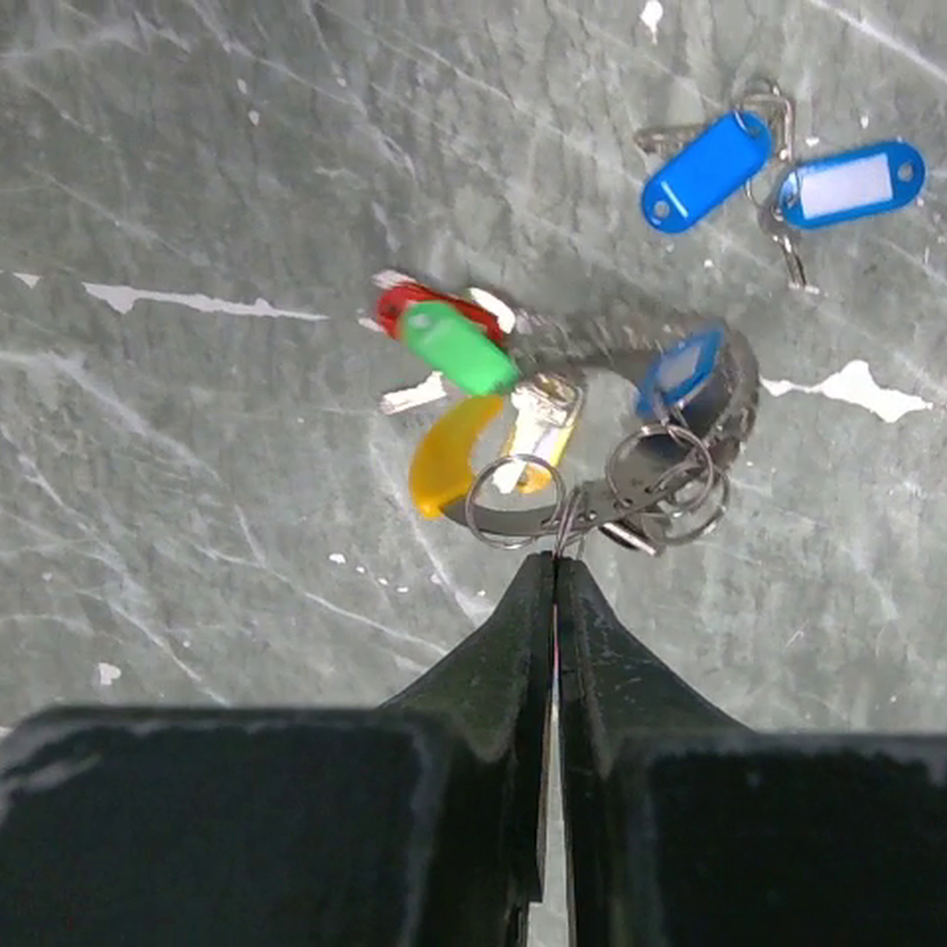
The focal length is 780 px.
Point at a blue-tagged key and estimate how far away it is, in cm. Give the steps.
Pixel: (727, 156)
Edges: (649, 223), (763, 122)
Size in the image = sqrt((763 - 649)**2 + (223 - 122)**2) = 152 px
Real size ~ 4.9 cm
Distance from the camera = focal length * real size / size in the image = 780 * 4.9 / 152 = 25.1 cm
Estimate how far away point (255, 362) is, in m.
0.307
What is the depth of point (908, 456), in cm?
29.1
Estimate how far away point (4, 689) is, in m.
0.372
